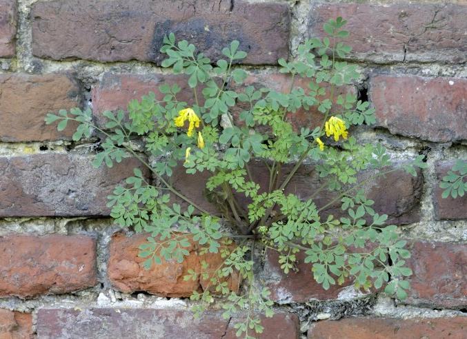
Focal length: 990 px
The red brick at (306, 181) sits 34.8 inches from the camera.
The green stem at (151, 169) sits 33.7 inches from the camera.
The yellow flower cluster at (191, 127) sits 32.3 inches from the camera.
